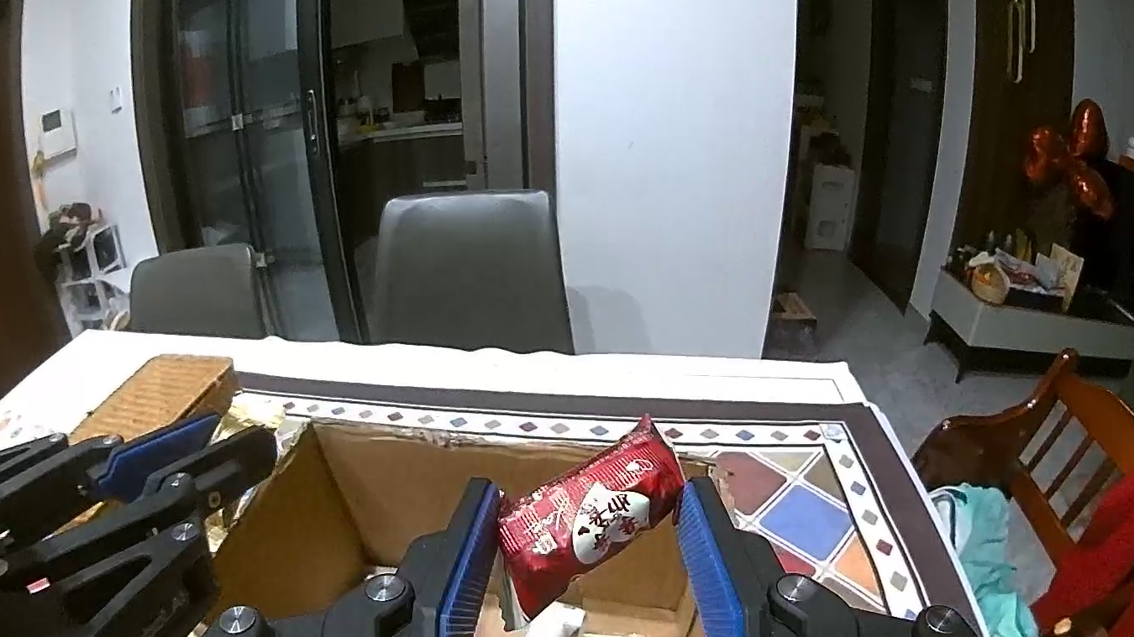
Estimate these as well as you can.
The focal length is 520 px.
**Question:** What would you say the width of the red-wrapped snack near [588, 513] is in inches? Round it.
**Answer:** Roughly 1 inch

**Question:** What is the distance between the camera and the red-wrapped snack near [588, 513] in inches? Round it.
**Answer:** Roughly 4 inches

